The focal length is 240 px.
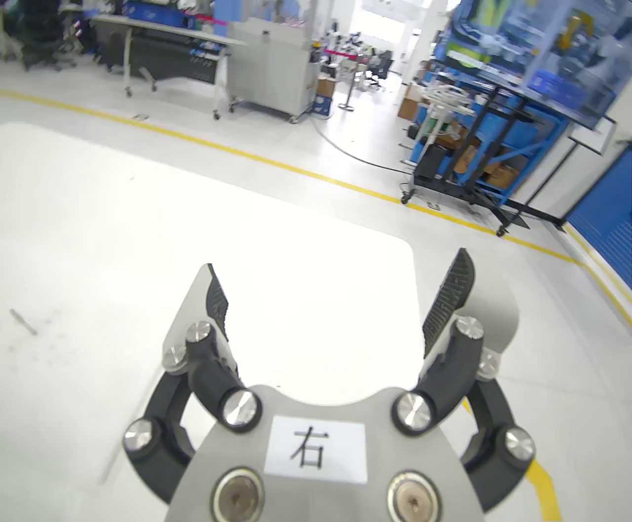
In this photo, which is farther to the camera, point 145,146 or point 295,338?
point 145,146

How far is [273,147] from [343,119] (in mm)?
1479

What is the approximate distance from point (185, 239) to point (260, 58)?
3.08 meters

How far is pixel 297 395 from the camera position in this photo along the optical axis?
26.0 cm

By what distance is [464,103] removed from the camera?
2.16m

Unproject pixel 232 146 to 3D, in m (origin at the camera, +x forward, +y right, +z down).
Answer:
(2.076, -0.766, -0.894)

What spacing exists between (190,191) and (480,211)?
8.215ft

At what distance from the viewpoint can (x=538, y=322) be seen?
1381 mm

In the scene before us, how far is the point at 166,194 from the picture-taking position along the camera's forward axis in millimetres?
419

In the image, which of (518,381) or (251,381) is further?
(518,381)

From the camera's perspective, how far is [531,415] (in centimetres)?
97.7

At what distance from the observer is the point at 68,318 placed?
0.25 metres

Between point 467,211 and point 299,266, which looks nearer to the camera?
point 299,266

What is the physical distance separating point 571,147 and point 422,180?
1349 mm

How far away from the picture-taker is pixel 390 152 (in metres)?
2.80

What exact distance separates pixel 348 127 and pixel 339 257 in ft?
10.09

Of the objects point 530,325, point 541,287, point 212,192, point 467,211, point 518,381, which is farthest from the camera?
point 467,211

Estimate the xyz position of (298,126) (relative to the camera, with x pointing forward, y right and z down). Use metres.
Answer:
(2.704, -0.236, -1.378)

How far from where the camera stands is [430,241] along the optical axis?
5.644 feet

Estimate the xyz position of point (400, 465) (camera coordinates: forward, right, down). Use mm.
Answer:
(46, 17, 45)

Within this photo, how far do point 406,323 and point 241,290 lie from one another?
250mm

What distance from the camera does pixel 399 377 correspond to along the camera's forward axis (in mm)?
300

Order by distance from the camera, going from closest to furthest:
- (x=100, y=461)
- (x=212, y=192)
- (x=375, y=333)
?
(x=100, y=461), (x=375, y=333), (x=212, y=192)
